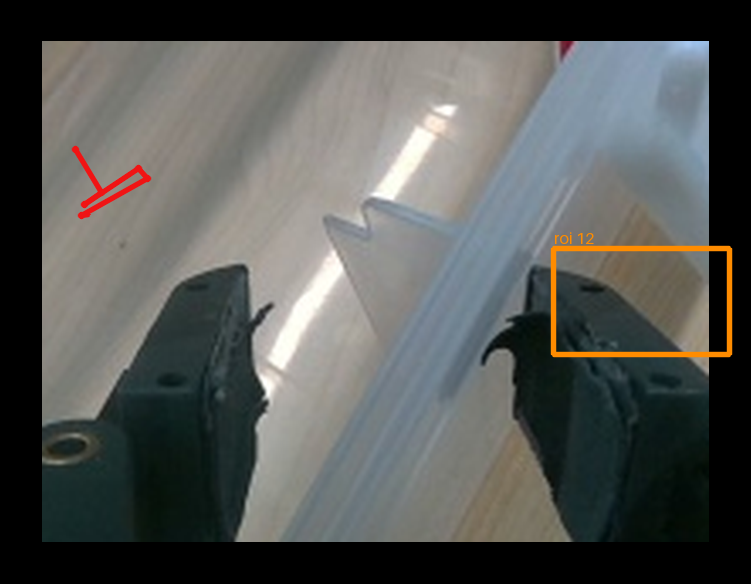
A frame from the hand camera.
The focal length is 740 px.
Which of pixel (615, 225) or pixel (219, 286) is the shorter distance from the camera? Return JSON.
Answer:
{"value": "pixel (219, 286)"}
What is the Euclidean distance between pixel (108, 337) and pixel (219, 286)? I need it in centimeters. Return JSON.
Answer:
{"value_cm": 10.3}
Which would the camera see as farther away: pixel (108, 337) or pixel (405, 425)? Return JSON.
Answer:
{"value": "pixel (108, 337)"}
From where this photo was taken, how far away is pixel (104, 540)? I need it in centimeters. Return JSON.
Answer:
{"value_cm": 6.0}
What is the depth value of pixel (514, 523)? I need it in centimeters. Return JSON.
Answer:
{"value_cm": 15.5}
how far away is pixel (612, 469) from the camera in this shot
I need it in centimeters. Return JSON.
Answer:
{"value_cm": 7.9}
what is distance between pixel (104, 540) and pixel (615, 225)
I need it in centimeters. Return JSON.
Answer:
{"value_cm": 15.0}
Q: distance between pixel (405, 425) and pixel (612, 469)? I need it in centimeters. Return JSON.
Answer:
{"value_cm": 2.7}
